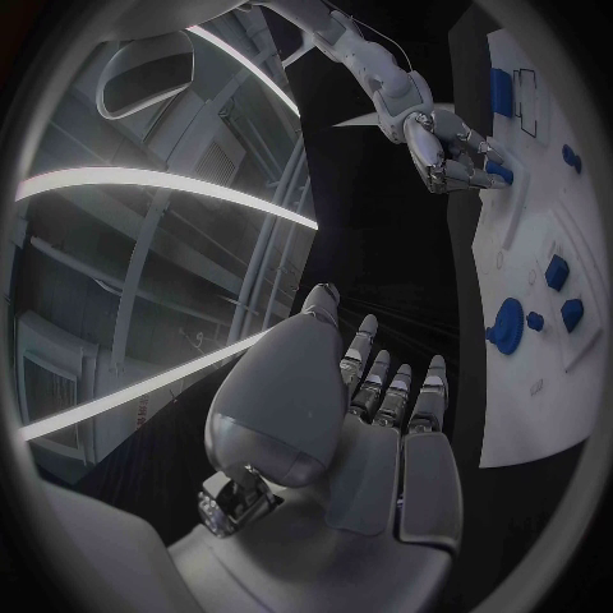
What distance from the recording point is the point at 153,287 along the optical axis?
1.693 meters

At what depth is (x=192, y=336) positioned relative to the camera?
2.244m

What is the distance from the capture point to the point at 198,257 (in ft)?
6.563

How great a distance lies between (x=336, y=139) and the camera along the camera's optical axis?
1.069m

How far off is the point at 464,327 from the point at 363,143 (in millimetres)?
1202

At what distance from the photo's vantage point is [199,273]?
6.739 ft

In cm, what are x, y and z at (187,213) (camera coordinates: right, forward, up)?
(-160.0, 181.1, 97.6)

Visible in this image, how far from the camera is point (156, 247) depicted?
1.565 meters

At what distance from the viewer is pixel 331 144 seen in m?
1.132

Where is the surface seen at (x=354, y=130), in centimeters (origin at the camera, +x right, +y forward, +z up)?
(31.6, 93.7, 97.8)

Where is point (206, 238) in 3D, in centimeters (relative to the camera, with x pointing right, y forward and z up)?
(-142.7, 208.2, 76.3)

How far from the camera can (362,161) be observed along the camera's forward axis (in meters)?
1.106

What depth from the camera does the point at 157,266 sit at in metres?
1.679
